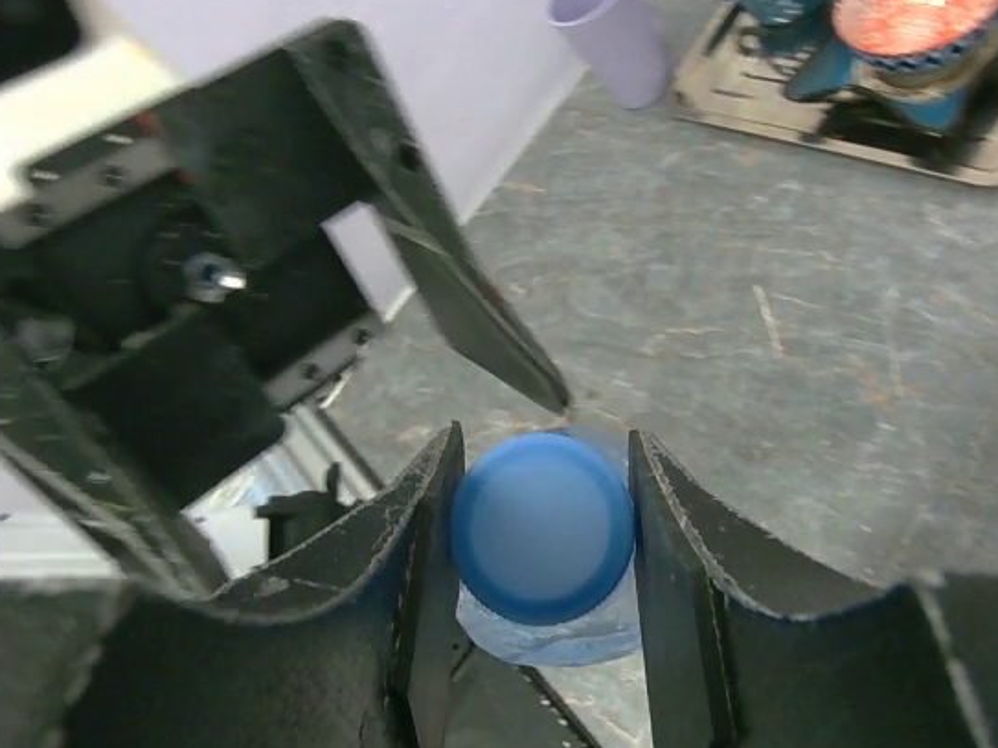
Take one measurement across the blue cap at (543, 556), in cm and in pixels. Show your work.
Physical size ≈ 3.2 cm
Endpoints: (543, 432), (543, 625)
Size in the image = 625 - 432 = 193 px
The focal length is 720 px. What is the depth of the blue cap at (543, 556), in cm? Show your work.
Distance from the camera = focal length × physical size / size in the image = 720 × 3.2 / 193 = 11.9 cm
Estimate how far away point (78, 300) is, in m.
0.19
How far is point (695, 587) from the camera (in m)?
0.07
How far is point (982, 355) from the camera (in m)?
0.46
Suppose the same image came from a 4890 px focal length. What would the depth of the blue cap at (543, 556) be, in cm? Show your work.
Distance from the camera = focal length × physical size / size in the image = 4890 × 3.2 / 193 = 81.1 cm
